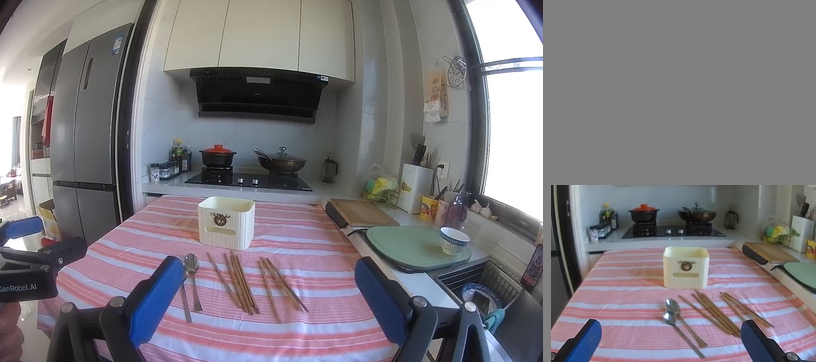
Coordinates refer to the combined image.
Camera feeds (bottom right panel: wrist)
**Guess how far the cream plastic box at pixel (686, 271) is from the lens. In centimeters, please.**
about 58.4 centimeters

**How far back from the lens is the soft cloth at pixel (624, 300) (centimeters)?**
about 54.6 centimeters

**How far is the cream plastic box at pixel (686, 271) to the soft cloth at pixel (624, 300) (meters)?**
about 0.237 meters

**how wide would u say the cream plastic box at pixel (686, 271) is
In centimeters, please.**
about 16.1 centimeters

